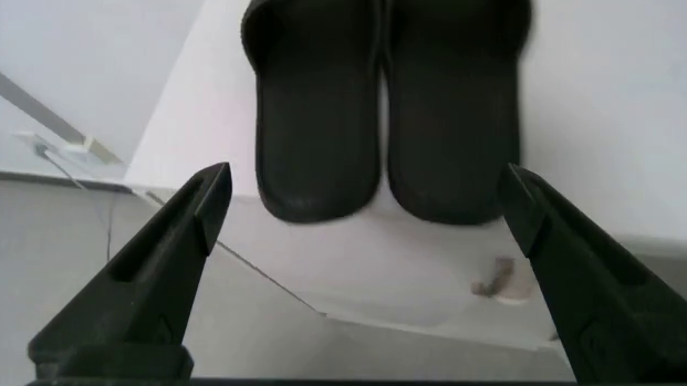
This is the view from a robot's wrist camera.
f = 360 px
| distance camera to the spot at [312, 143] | 235 mm |
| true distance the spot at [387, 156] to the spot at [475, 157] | 53 mm |
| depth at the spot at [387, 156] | 234 mm |
